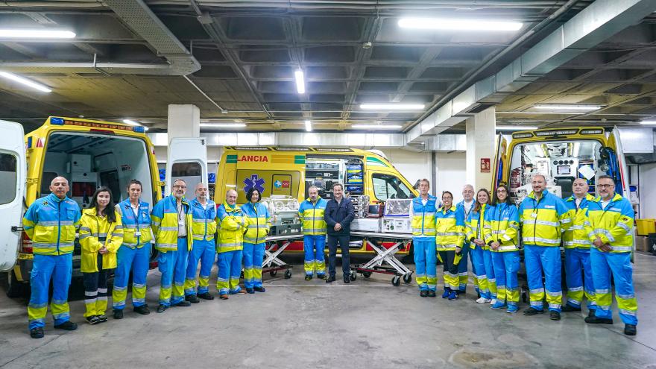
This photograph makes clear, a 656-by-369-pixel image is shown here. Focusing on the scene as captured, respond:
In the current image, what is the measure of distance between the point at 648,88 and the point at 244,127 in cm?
1179

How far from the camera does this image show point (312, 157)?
8906 millimetres

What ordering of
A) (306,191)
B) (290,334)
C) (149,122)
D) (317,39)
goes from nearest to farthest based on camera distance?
(290,334) < (317,39) < (306,191) < (149,122)

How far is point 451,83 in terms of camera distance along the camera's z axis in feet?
29.6

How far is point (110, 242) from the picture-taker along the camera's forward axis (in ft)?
14.4

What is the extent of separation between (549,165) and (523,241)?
7.82 ft

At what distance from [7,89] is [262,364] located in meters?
9.66

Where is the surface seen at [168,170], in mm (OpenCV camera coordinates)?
(-2509, -223, 6113)

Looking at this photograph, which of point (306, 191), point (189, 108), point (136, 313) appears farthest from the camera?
point (189, 108)

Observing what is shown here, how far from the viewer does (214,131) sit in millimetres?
14734

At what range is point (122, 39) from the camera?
6.27 metres

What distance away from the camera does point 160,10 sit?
536 cm

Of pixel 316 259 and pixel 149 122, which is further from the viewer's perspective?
pixel 149 122

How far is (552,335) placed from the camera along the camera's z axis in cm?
409

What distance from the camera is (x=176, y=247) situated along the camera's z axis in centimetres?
486

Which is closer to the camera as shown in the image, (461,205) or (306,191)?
(461,205)

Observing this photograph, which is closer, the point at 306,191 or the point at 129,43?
the point at 129,43

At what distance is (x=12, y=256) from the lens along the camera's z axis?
4.36m

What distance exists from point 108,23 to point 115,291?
13.4 feet

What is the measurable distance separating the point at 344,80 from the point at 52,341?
268 inches

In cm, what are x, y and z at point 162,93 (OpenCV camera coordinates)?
(-411, -225, 961)

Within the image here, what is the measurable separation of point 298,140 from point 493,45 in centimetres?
885

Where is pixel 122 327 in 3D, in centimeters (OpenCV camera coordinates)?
(-227, 158, 428)
